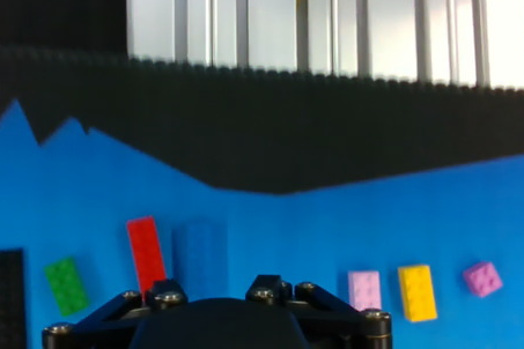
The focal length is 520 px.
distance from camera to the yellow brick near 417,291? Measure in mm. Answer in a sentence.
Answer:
The yellow brick near 417,291 is at a depth of 326 millimetres.
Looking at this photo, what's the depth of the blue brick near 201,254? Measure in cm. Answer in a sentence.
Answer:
The camera is separated from the blue brick near 201,254 by 32.4 centimetres.
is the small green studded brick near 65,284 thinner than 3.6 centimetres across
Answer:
Yep.
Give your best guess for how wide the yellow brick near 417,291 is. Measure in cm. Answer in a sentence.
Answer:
The yellow brick near 417,291 is approximately 2.0 centimetres in width.
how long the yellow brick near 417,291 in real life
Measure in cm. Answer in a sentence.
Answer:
Measured end to end, the yellow brick near 417,291 is approximately 3.3 centimetres.
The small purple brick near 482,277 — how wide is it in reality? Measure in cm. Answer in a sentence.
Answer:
Width-wise, the small purple brick near 482,277 comes in at 1.9 centimetres.
